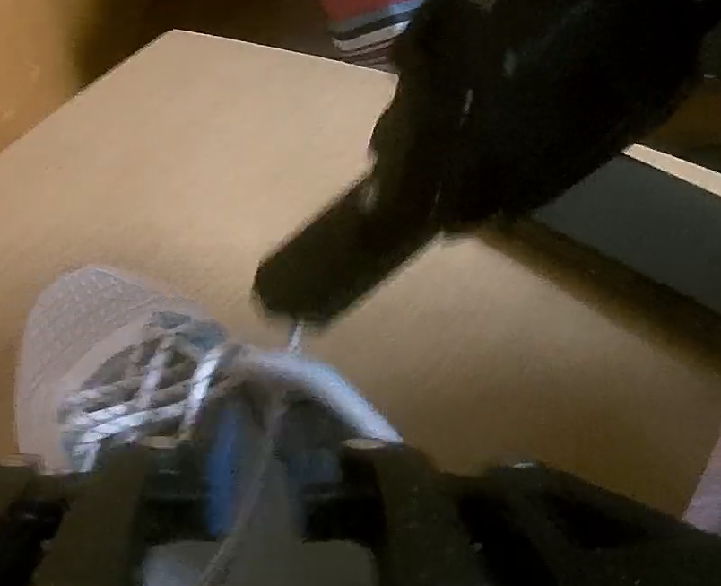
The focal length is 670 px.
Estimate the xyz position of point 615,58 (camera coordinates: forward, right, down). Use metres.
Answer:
(0.107, 0.046, -0.040)

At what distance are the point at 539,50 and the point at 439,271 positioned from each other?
0.22 metres

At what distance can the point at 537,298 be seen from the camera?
0.980 feet

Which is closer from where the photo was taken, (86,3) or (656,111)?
(656,111)

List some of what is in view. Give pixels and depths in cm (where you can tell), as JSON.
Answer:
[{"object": "thin lace strand", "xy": [247, 518]}, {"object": "light wooden table", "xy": [170, 163], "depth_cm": 40.9}]

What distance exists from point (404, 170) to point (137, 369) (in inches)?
5.20

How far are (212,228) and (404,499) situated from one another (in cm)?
29.6

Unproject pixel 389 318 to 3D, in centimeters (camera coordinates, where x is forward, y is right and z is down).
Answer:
(30.4, 1.3, 1.1)

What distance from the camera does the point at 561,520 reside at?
0.274ft

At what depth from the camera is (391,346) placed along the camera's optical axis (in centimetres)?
29.3

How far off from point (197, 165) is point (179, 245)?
0.232ft

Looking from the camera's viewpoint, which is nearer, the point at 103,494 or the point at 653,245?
the point at 103,494

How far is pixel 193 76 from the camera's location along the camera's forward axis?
48.1cm

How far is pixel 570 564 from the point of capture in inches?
2.70

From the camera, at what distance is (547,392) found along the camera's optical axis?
0.27 meters

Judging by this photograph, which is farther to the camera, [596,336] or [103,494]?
[596,336]

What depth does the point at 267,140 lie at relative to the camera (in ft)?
1.35

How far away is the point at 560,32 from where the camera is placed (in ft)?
0.34
